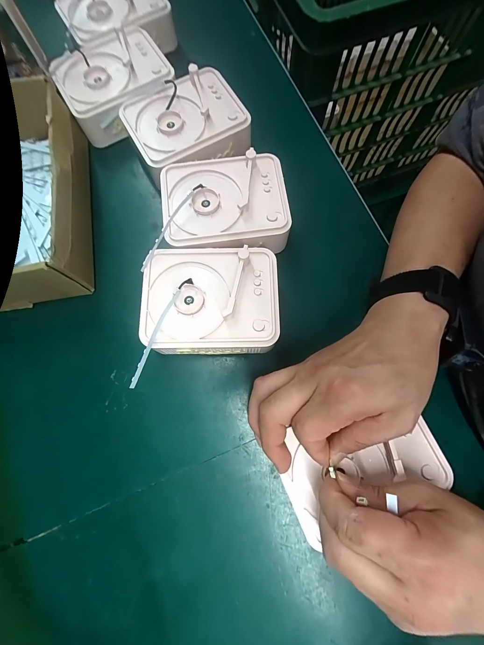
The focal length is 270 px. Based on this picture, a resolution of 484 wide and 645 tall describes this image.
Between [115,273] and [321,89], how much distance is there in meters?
0.388

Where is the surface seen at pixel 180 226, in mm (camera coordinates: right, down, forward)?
(-61, -95, 265)

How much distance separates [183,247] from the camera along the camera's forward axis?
260mm

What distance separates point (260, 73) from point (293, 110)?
92mm

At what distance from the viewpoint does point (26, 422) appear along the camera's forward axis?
0.911ft

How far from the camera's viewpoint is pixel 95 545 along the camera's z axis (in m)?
0.233

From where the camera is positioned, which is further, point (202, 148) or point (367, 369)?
point (202, 148)

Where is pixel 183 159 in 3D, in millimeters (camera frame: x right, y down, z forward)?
(-62, -174, 286)

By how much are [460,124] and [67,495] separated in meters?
0.489

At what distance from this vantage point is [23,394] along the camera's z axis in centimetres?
28.6

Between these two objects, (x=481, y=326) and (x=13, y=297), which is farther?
(x=13, y=297)

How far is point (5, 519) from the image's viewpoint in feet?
0.832

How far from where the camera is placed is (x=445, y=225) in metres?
0.232

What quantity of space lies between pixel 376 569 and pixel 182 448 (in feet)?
0.559

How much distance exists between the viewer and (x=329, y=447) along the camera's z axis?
0.193 m

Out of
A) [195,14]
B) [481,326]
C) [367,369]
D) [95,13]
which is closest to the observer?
[367,369]

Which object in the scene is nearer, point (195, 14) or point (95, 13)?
point (95, 13)

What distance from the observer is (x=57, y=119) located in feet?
0.906

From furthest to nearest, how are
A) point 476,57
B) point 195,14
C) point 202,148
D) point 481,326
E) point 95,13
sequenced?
point 195,14, point 476,57, point 95,13, point 202,148, point 481,326

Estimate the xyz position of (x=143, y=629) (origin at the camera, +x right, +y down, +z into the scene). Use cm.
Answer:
(-8.1, 25.3, 22.1)

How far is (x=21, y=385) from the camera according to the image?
11.35 inches

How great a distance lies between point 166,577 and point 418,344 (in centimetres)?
28.0

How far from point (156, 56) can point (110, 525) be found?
1.636ft
